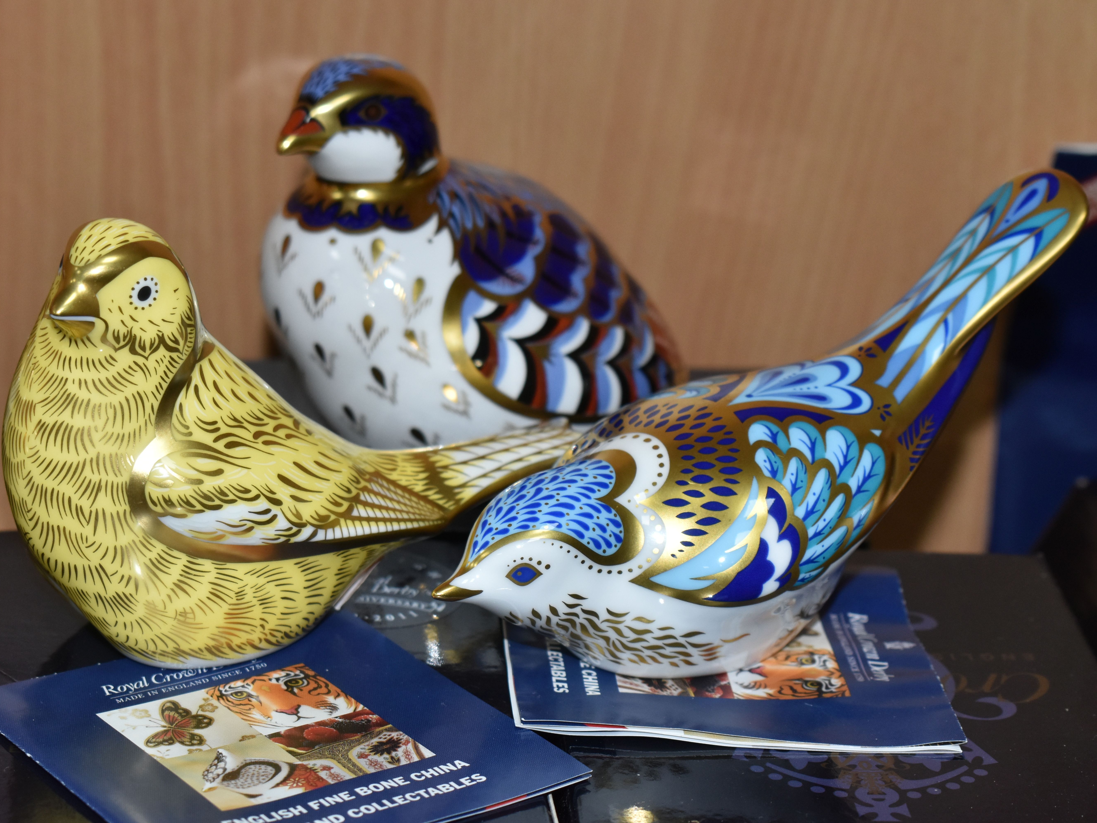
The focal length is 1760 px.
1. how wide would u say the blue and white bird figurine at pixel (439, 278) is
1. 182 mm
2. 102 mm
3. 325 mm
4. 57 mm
2
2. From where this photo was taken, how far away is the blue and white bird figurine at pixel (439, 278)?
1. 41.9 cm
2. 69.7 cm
1
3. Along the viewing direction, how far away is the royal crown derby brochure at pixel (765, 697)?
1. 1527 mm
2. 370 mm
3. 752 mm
2
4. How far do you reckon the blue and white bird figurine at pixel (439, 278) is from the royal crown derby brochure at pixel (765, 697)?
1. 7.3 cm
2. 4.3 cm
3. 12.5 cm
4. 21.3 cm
3
